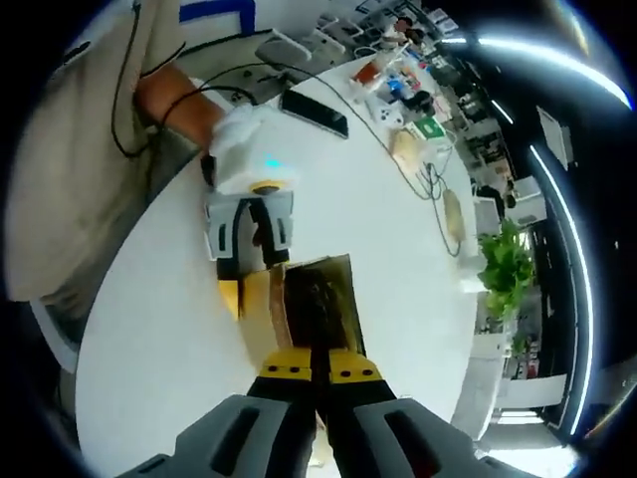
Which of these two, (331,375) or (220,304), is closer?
(331,375)

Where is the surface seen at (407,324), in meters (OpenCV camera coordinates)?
(0.180, 0.180, 0.434)

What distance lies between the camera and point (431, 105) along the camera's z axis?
0.65 m

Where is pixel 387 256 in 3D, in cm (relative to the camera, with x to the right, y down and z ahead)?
(12.3, 2.4, 42.7)

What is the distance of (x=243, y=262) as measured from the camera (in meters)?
0.24

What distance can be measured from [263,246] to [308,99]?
34.1 cm

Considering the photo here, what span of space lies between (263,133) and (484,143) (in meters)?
6.41

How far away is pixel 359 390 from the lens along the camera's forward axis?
68mm

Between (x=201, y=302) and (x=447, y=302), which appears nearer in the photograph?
(x=201, y=302)

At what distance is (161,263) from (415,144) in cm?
66.7

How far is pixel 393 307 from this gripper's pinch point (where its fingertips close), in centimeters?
31.8

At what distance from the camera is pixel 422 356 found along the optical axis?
45.8 cm

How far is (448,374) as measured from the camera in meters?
0.56

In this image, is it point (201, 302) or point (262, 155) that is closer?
point (262, 155)

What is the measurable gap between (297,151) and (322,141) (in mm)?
75

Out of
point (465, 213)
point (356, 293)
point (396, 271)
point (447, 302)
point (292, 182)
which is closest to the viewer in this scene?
point (292, 182)

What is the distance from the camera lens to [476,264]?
651 mm

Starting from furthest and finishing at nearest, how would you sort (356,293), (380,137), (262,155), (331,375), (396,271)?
(380,137), (396,271), (356,293), (262,155), (331,375)

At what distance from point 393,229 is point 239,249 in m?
0.34

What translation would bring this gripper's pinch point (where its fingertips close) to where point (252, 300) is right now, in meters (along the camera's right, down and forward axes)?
(-0.079, -0.006, 0.050)

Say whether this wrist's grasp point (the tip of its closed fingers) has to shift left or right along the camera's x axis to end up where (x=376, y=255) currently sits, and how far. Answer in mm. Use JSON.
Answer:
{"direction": "right", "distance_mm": 83}

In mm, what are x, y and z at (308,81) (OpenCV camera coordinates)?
(-49, -398, 401)

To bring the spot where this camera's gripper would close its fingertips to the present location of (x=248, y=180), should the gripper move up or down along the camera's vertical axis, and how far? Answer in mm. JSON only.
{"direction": "up", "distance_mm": 104}

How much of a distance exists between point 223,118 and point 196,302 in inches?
7.52

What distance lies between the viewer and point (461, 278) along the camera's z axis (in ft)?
2.27

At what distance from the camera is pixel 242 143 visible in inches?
5.39

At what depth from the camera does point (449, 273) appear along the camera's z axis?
0.64 meters
